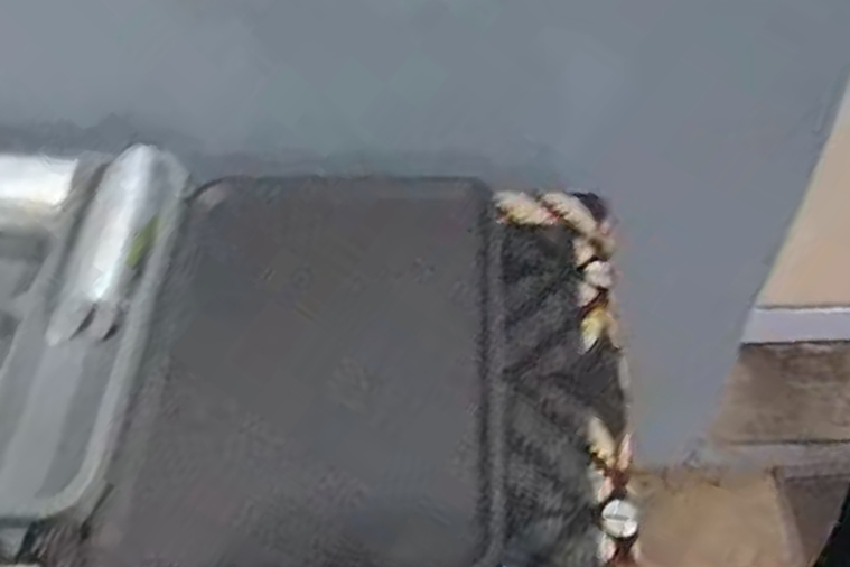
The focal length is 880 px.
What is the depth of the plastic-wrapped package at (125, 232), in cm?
70.9
